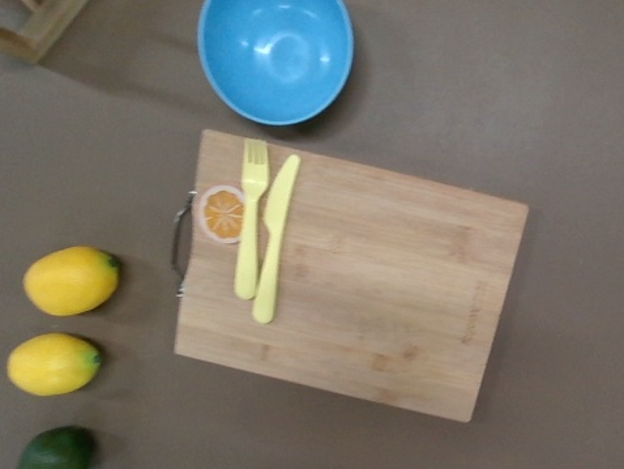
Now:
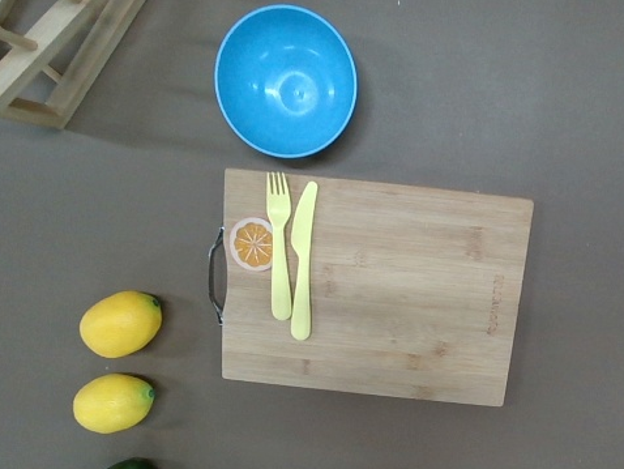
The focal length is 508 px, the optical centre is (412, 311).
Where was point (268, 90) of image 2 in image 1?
[258, 50]
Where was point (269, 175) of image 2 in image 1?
[249, 142]
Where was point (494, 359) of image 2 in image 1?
[466, 371]
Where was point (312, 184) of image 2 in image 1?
[294, 158]
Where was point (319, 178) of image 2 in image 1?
[302, 152]
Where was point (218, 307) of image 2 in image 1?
[179, 277]
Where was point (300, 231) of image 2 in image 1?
[275, 207]
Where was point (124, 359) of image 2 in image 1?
[70, 319]
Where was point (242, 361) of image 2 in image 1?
[198, 337]
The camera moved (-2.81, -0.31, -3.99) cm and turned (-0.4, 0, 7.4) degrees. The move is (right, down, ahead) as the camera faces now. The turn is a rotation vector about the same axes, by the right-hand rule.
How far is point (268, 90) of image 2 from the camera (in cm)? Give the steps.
Match in image 1: (258, 50)
Lens distortion: small
Corrected for the turn = (258, 50) rotated by (0.4, 0, -7.4) degrees = (225, 68)
Disparity in x = 225 - 268 = -43 px
Pixels from centre = 225 - 412 = -187 px
Depth = (focal length * move right - pixels from centre * move ahead) / disparity = (508 * (-2.81) - (-187) * (-3.99)) / (-43) = (-1427.48 - 746.13) / (-43) = -2173.61 / (-43) = 50.5 cm
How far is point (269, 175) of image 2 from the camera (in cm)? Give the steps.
Match in image 1: (249, 142)
Lens distortion: small
Corrected for the turn = (249, 142) rotated by (0.4, 0, -7.4) degrees = (228, 161)
Disparity in x = 228 - 269 = -41 px
Pixels from centre = 228 - 412 = -184 px
Depth = (focal length * move right - pixels from centre * move ahead) / disparity = (508 * (-2.81) - (-184) * (-3.99)) / (-41) = (-1427.48 - 734.16) / (-41) = -2161.64 / (-41) = 52.7 cm
